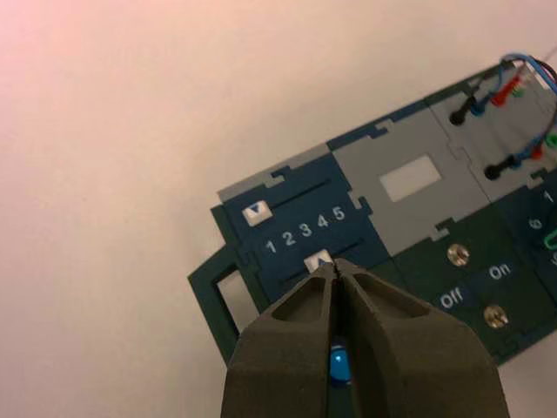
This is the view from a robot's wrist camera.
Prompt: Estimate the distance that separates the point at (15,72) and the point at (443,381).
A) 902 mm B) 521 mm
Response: B

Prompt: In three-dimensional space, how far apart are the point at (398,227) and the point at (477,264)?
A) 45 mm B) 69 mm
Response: B

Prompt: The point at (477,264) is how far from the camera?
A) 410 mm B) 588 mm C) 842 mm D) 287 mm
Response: D

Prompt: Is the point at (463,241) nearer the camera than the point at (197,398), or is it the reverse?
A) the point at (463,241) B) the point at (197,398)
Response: A

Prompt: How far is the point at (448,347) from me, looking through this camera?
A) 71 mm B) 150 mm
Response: A

